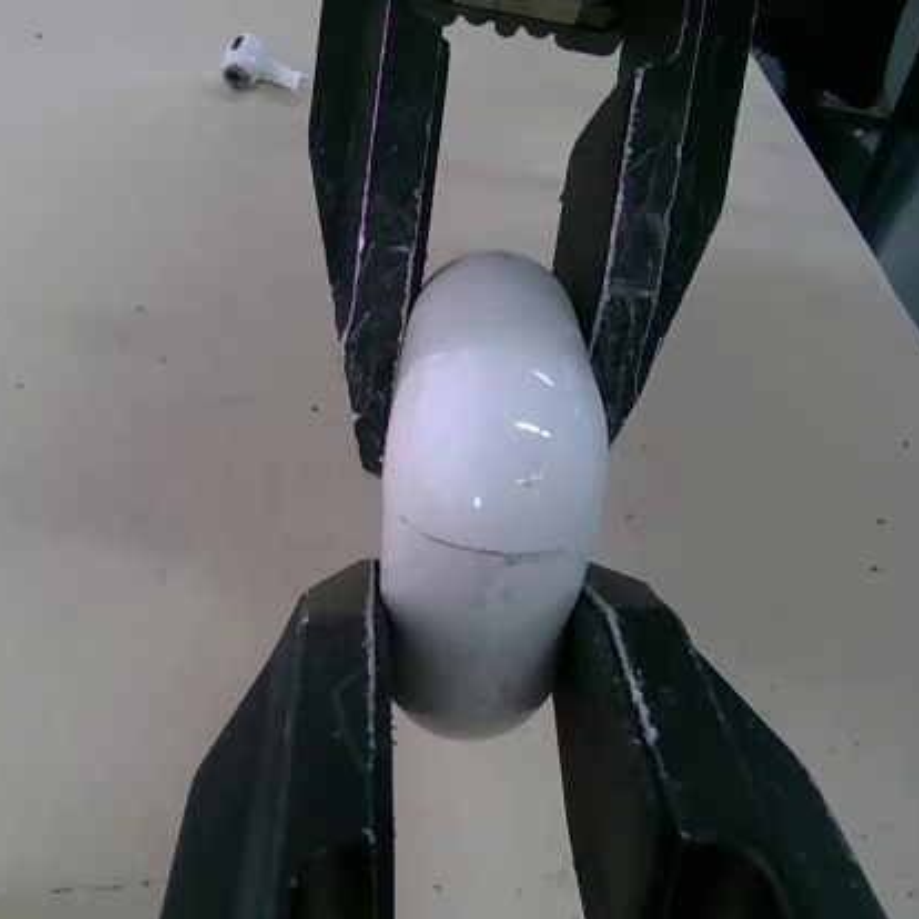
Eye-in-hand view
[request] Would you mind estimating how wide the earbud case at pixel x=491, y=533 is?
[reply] 19 mm.
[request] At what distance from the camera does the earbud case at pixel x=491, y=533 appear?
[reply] 72 mm.
